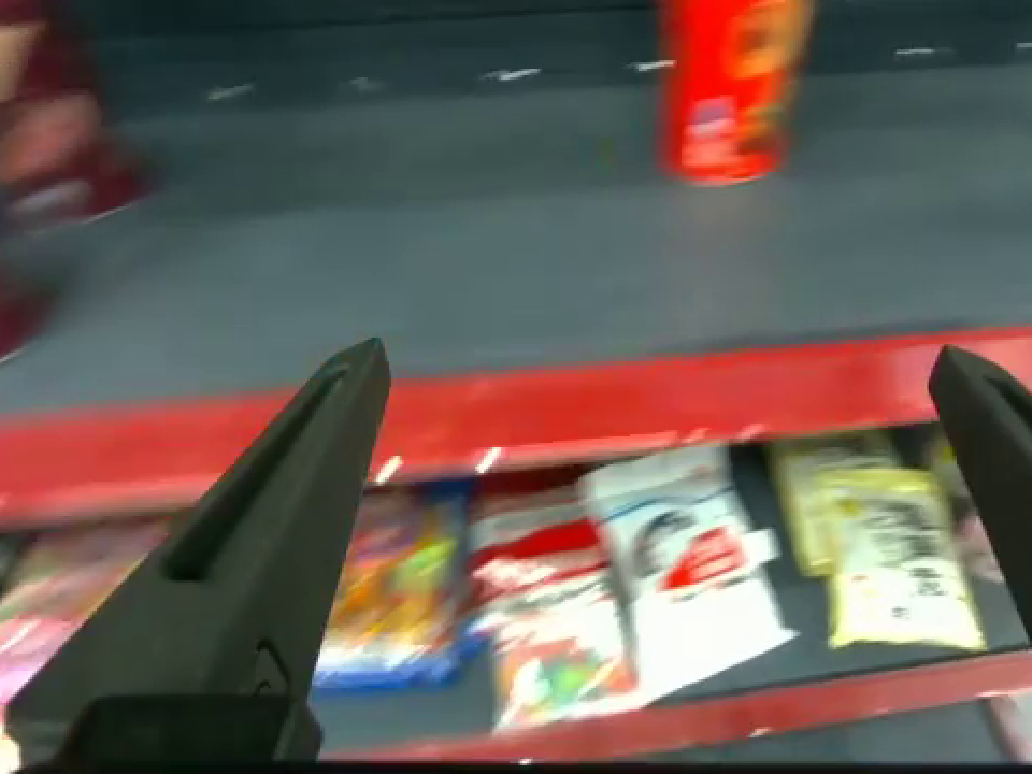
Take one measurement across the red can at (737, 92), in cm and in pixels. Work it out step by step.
Real size ~ 6.9 cm
Edges: (667, 92), (792, 92)
Size in the image = 792 - 667 = 125 px
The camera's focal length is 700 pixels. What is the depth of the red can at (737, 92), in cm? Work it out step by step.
Distance from the camera = focal length * real size / size in the image = 700 * 6.9 / 125 = 38.6 cm
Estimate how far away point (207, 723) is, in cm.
6.1
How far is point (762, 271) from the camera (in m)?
0.345
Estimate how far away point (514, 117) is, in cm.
48.1
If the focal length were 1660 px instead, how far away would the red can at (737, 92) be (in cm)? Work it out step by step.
Distance from the camera = focal length * real size / size in the image = 1660 * 6.9 / 125 = 91.6 cm
